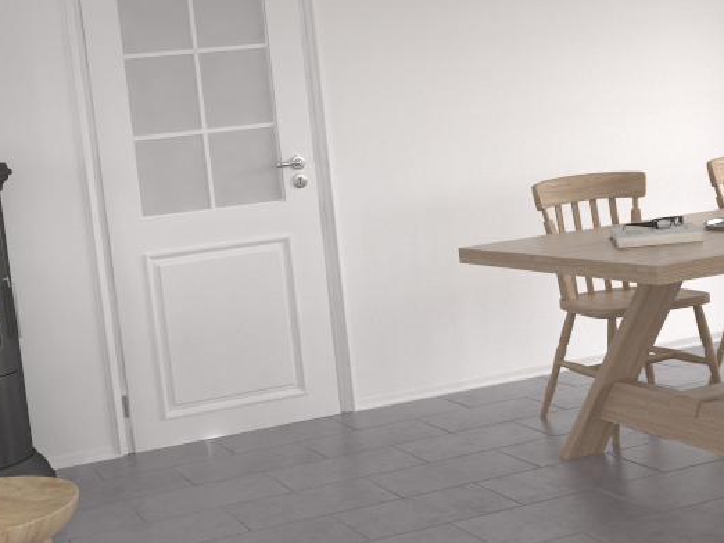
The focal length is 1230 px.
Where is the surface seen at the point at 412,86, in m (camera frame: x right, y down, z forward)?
(0.21, -0.77, 5.16)

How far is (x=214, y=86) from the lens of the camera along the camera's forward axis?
4828 millimetres

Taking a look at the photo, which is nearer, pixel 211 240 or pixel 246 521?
pixel 246 521

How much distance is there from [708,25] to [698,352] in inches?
58.9

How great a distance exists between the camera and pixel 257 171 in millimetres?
4926

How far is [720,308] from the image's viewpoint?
232 inches

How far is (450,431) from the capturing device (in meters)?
4.66

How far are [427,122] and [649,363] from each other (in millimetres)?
1381

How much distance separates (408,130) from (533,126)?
0.60 m

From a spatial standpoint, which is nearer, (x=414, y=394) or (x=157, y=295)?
(x=157, y=295)

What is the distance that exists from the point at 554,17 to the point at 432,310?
1.39 meters

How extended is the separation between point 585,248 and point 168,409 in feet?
6.42

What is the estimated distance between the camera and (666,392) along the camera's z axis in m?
3.87

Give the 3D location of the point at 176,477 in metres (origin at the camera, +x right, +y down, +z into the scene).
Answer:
(-0.66, 0.74, 4.36)

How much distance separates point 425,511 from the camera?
373 cm

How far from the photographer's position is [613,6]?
5541mm

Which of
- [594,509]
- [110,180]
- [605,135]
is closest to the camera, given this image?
[594,509]

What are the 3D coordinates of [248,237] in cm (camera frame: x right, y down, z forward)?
(-45, -14, 491)

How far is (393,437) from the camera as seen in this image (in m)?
4.66

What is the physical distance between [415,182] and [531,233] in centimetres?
61

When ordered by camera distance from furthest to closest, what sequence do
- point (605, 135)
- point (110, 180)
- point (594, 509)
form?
point (605, 135)
point (110, 180)
point (594, 509)

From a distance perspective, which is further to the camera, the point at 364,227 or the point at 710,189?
the point at 710,189

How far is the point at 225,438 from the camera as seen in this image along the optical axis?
4.87 meters
